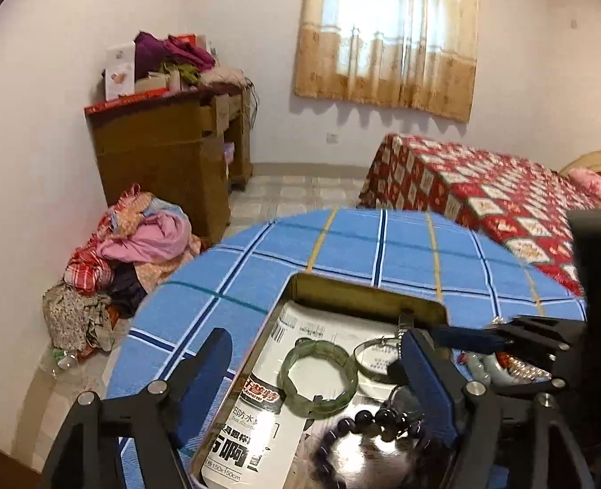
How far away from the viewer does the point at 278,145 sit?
2149 millimetres

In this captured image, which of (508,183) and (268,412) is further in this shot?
(508,183)

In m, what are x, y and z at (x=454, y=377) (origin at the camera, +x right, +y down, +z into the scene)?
(0.049, 0.043, 0.070)

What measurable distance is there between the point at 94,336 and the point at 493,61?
3187 mm

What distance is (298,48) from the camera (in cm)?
164.7

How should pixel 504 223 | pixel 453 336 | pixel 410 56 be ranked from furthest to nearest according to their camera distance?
pixel 410 56, pixel 504 223, pixel 453 336

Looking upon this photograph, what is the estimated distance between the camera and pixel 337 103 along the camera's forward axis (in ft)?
6.35

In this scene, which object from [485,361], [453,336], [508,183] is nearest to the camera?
[453,336]

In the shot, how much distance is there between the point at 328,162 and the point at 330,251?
2.03m

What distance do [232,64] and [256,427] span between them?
7.349ft

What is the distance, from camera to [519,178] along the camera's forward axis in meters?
0.88

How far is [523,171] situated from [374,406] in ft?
4.81

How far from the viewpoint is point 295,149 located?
7.125ft

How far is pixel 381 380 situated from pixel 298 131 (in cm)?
214.8

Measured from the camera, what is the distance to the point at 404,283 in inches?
11.69

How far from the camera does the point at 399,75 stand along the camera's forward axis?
1.70 meters

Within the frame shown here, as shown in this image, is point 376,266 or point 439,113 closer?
point 376,266

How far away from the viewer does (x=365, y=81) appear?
69.14 inches

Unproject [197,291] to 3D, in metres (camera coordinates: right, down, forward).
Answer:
(-0.109, 0.048, 0.269)

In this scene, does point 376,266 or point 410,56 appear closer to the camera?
point 376,266

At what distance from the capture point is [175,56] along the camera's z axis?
40.14 inches

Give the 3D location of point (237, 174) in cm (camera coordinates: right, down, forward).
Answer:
(-46.6, -51.3, 192.3)

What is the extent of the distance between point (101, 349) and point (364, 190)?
60.59 inches
